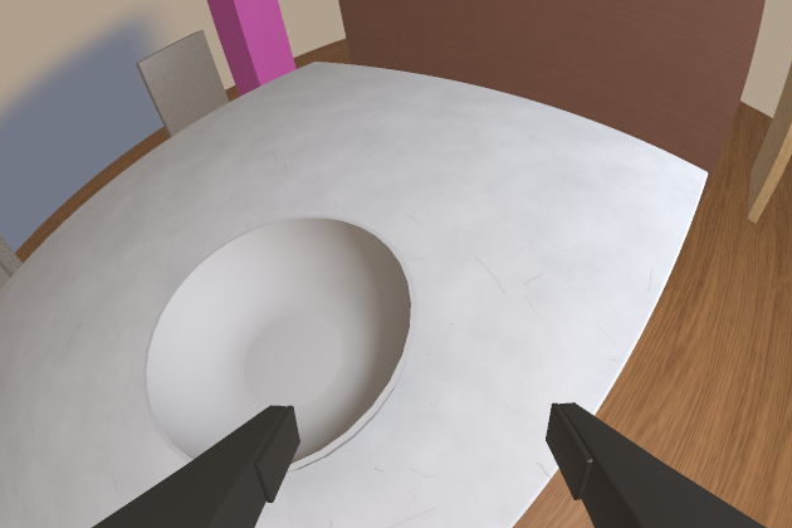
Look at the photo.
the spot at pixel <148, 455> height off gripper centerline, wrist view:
3.1 inches down.
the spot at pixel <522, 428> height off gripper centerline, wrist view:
1.7 inches down.
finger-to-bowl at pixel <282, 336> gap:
5.8 inches.
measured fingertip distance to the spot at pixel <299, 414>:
4.3 inches.
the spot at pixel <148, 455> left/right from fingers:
7.1 inches to the left.
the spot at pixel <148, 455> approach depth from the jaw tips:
2.1 inches.
